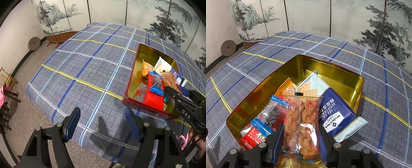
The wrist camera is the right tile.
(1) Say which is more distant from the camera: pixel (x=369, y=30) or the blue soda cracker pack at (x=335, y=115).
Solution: pixel (x=369, y=30)
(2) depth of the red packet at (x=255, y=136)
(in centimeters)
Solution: 11.3
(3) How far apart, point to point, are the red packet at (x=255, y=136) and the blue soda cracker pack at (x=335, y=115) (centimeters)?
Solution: 11.5
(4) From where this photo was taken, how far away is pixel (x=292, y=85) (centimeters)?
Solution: 20.3
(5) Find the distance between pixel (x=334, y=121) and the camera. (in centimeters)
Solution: 11.5
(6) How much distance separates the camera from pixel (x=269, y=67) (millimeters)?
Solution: 309
